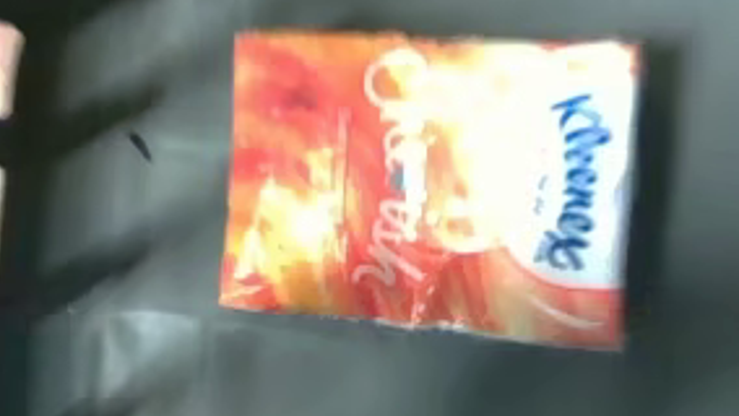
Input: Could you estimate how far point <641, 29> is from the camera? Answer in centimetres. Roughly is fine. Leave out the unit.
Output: 17
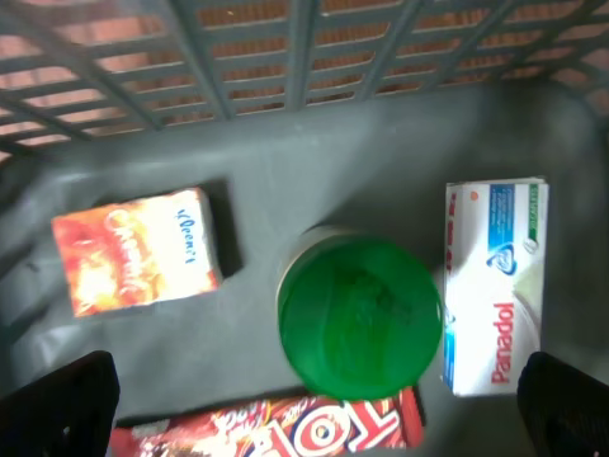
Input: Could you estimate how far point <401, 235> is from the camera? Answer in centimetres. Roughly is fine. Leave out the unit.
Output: 25
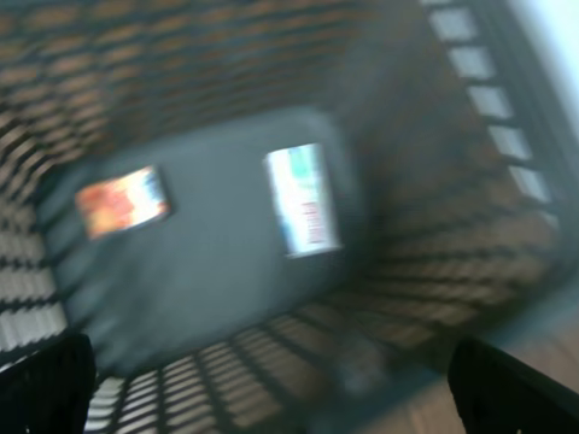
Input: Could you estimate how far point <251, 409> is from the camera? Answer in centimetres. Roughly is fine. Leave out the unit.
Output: 23
